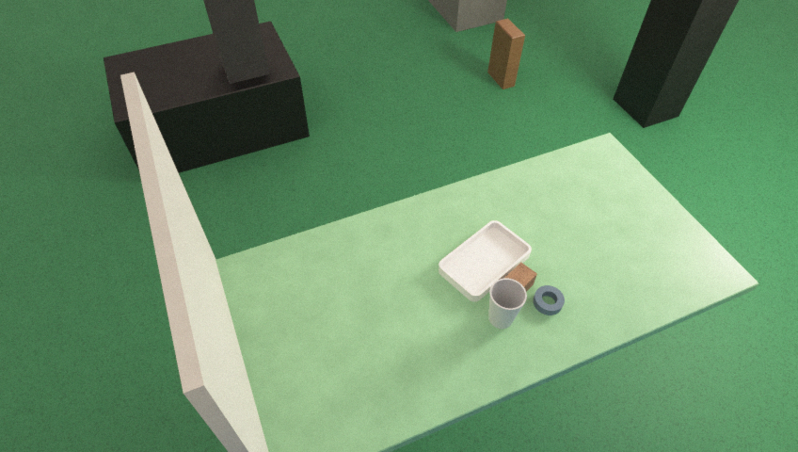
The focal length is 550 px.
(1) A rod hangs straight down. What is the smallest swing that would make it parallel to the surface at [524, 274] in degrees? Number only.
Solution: 90
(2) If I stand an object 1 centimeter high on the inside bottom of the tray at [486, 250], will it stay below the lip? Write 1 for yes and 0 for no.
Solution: 1
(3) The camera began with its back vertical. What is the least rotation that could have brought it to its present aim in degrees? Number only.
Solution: 51
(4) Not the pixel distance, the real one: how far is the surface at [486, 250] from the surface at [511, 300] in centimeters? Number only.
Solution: 16
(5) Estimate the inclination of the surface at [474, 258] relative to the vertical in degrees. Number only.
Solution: 90
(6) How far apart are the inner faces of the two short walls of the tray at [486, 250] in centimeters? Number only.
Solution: 18
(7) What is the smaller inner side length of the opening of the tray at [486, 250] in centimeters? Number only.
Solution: 11
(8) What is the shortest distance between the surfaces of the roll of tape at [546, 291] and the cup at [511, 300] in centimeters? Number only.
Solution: 5
